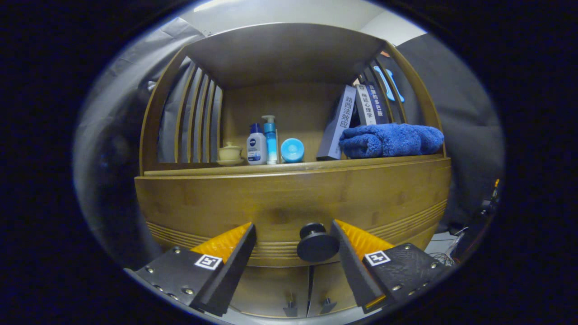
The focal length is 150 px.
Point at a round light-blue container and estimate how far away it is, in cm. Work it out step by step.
Location: (292, 150)
Edge pixels: (281, 150), (304, 150)
Apparent span = 304 - 281 = 23 px
Actual span: about 3.0 cm
Distance from the camera = focal length * actual span / apparent span = 150 * 3.0 / 23 = 19.6 cm
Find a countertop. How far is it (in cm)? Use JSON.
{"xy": [289, 167], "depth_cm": 14.8}
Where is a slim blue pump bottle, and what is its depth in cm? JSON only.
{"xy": [270, 139], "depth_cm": 43.3}
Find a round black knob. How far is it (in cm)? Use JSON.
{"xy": [317, 243], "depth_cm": 10.7}
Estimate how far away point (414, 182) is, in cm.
14.1
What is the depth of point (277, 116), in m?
0.505
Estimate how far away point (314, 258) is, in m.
0.107
